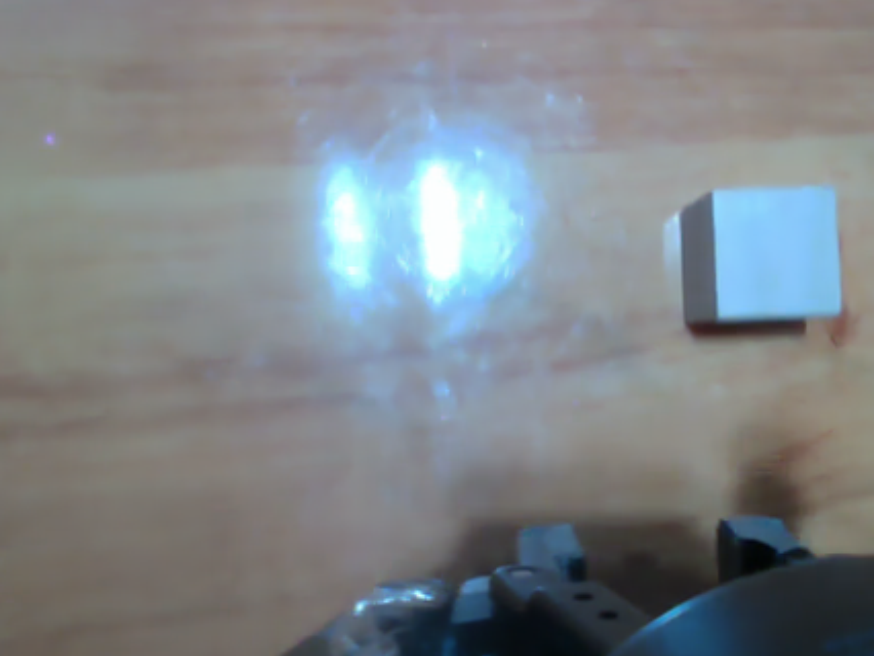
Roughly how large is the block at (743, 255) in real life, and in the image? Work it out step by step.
Real size: about 6.2 cm
Opposite edges: (683, 258), (838, 251)
Apparent size = sqrt((838 - 683)^2 + (258 - 251)^2) = 155 px
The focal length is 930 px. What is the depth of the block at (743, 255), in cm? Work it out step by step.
Depth = focal length * real size / apparent size = 930 * 6.2 / 155 = 37.2 cm
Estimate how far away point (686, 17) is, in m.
0.414
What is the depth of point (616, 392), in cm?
40.8
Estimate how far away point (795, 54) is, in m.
0.416
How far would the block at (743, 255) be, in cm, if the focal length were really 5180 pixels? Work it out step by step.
Depth = focal length * real size / apparent size = 5180 * 6.2 / 155 = 207.2 cm
